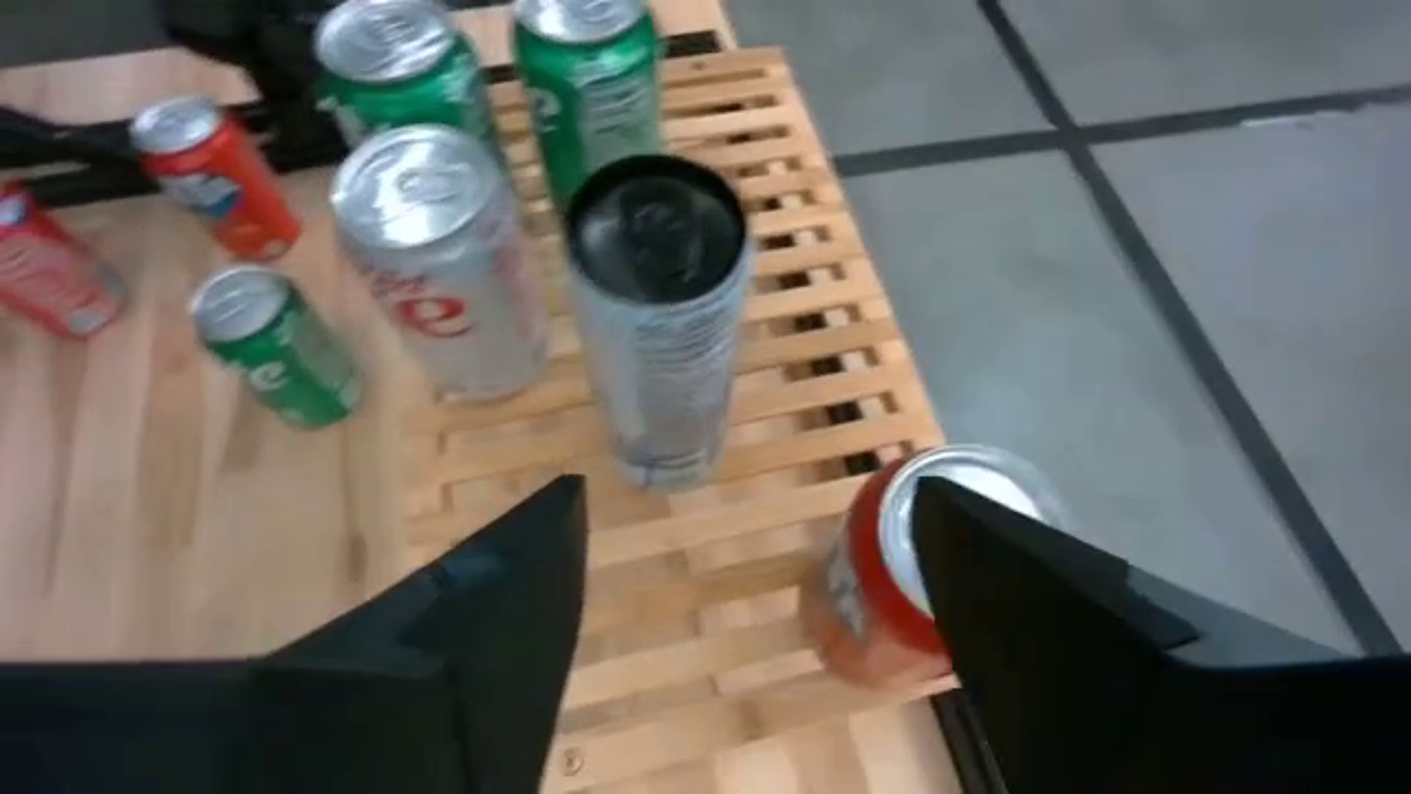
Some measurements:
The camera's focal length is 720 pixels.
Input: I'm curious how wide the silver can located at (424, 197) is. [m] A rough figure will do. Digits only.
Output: 0.06
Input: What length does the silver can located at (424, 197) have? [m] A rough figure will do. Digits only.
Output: 0.12
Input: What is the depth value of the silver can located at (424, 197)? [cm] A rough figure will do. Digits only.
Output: 25
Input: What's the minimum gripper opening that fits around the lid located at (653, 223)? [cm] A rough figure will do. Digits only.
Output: 5
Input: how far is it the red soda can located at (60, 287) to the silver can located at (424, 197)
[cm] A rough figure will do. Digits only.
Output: 44
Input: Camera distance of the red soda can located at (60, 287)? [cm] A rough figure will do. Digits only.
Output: 50
